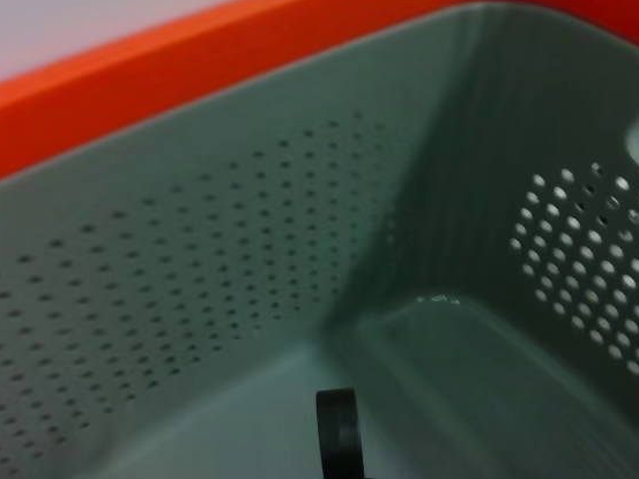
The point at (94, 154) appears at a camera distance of 22.3 centimetres.
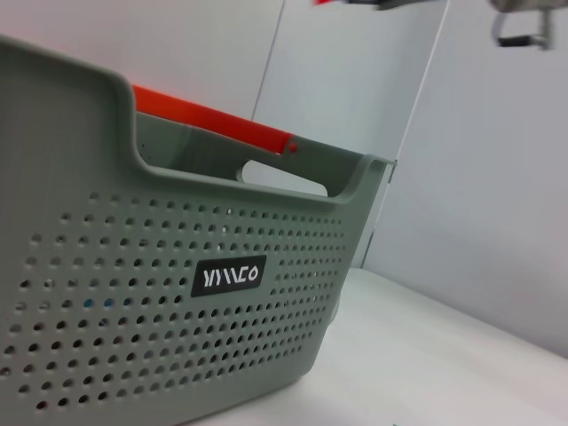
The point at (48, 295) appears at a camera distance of 23.6 centimetres.
